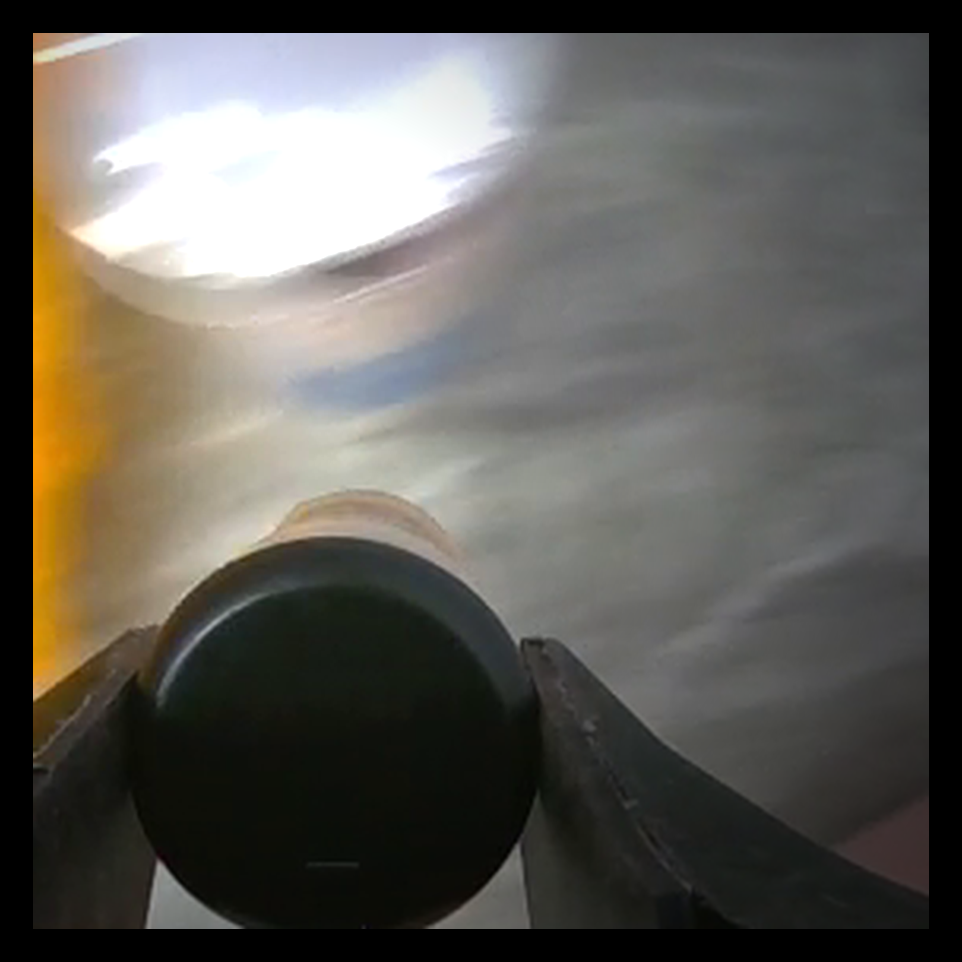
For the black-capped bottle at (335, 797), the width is 4 centimeters.
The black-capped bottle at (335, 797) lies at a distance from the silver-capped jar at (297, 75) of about 9 centimeters.
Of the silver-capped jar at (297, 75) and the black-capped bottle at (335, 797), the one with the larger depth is the silver-capped jar.
